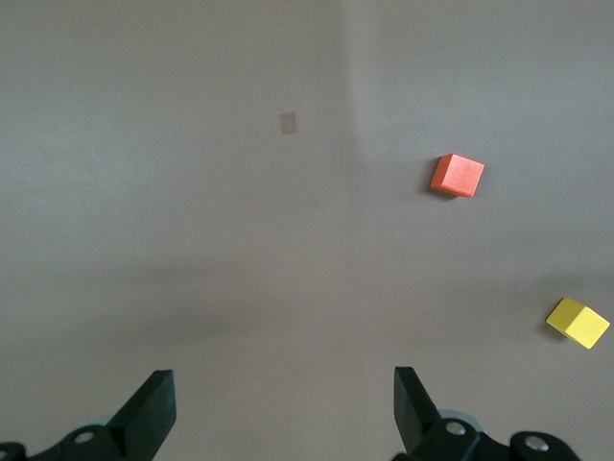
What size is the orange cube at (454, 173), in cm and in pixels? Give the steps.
Actual span ≈ 6.1 cm
Endpoints: (436, 167), (478, 182)
Span in the image = √((478 − 436)² + (182 − 167)²) = 45 px
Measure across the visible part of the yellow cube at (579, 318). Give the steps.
Actual span ≈ 5.1 cm
Endpoints: (568, 335), (588, 307)
Span in the image = √((588 − 568)² + (335 − 307)²) = 34 px
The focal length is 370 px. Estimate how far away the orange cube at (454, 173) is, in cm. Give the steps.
Distance from the camera = focal length × actual span ÷ span in the image = 370 × 6.1 ÷ 45 = 50.2 cm
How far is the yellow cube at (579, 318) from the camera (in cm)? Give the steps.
Distance from the camera = focal length × actual span ÷ span in the image = 370 × 5.1 ÷ 34 = 55.5 cm
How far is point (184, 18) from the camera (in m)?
0.529
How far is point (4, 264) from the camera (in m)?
0.573
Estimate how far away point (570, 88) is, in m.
0.547
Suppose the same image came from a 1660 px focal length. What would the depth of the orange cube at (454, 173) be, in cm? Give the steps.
Distance from the camera = focal length × actual span ÷ span in the image = 1660 × 6.1 ÷ 45 = 225.0 cm
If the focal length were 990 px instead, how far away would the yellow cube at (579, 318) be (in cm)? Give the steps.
Distance from the camera = focal length × actual span ÷ span in the image = 990 × 5.1 ÷ 34 = 148.5 cm
